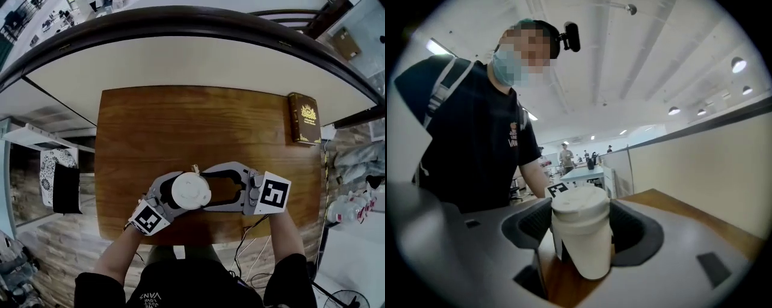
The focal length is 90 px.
farther object (the lid at column 580, row 223 | the point at column 578, row 132)	the point at column 578, row 132
the point at column 610, row 115 distance to camera	3.95 meters
camera range to the point at column 634, row 91	3.07 meters
